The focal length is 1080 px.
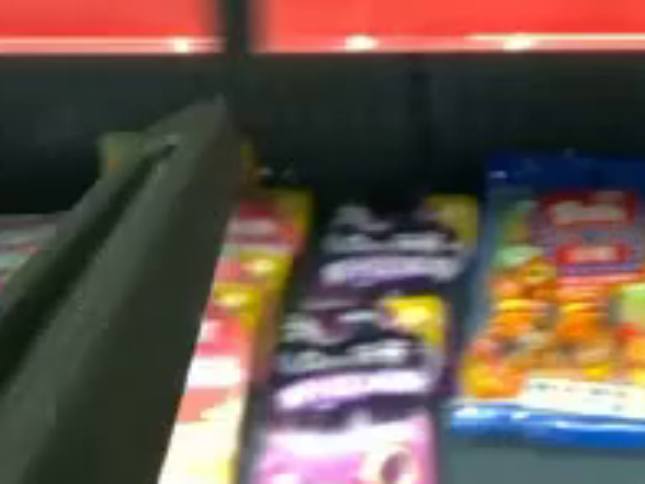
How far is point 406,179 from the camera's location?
82.0 cm

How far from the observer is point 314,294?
0.772 metres

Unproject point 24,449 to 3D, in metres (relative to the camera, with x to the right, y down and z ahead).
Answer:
(-0.021, 0.015, 0.088)

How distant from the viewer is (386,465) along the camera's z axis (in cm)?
67.0

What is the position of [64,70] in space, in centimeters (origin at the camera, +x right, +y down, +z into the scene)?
(-17.9, -12.4, 83.7)

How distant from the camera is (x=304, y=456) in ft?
2.249

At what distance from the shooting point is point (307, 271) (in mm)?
788

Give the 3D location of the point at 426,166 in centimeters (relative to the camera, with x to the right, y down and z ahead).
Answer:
(7.9, -5.7, 81.9)

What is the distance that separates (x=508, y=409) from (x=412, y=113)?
24.0cm

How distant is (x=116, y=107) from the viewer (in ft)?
2.776

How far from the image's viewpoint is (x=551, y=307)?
700 millimetres

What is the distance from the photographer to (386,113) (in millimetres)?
799

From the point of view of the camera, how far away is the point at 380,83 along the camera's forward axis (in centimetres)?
78.5
